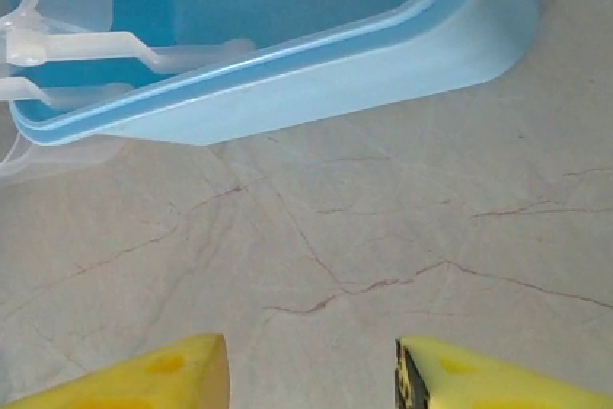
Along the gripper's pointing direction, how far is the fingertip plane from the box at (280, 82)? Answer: roughly 0.054 m
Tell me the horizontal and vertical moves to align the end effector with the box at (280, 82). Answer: left: 0.007 m and up: 0.029 m
